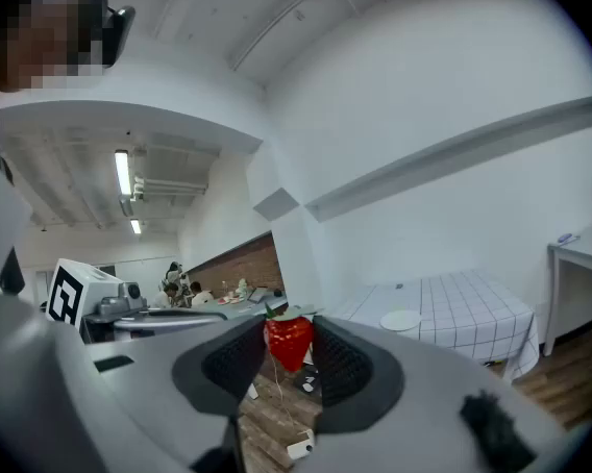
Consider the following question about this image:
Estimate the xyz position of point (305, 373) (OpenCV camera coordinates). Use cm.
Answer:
(10.0, 125.6, 117.2)

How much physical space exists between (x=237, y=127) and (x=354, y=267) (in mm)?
1420

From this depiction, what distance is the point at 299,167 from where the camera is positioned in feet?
3.996

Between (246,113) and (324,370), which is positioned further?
(246,113)

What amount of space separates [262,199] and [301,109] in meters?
0.873

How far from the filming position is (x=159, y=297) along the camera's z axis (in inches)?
79.27

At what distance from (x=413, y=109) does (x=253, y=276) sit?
7.412 feet

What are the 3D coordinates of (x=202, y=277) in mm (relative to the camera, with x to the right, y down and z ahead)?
(-2314, 1030, 3484)

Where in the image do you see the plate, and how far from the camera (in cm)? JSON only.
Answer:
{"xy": [402, 320], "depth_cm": 48.3}

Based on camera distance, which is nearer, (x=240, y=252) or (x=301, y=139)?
(x=301, y=139)

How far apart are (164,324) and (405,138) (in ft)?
3.796

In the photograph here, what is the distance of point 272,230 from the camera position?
4.681ft

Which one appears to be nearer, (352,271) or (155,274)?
(352,271)

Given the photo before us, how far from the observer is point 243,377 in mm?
70

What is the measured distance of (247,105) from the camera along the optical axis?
3.946 feet

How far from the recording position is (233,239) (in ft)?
6.671

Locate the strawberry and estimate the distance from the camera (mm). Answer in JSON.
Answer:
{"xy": [289, 343], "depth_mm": 93}

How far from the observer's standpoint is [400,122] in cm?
71.3

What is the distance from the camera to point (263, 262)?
1.879 m
